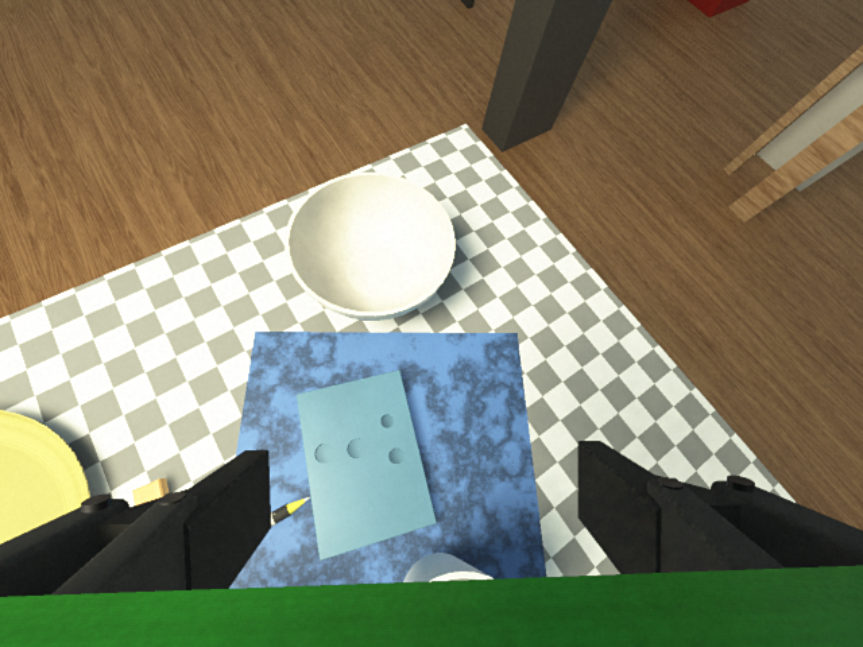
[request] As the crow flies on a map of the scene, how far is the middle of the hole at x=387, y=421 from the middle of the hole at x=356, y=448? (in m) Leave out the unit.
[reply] 0.03
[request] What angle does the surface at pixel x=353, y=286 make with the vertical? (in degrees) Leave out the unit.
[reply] 84
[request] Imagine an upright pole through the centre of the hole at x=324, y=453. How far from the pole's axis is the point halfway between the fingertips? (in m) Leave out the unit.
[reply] 0.07
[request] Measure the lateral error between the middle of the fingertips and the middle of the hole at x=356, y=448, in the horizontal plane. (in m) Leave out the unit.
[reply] 0.04
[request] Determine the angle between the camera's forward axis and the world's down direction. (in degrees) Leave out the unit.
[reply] 22
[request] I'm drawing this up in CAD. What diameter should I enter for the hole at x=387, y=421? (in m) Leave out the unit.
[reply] 0.01
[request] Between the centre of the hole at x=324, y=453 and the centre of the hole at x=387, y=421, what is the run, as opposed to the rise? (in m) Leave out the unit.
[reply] 0.06
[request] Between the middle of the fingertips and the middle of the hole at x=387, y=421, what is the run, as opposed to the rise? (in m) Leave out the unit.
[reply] 0.04
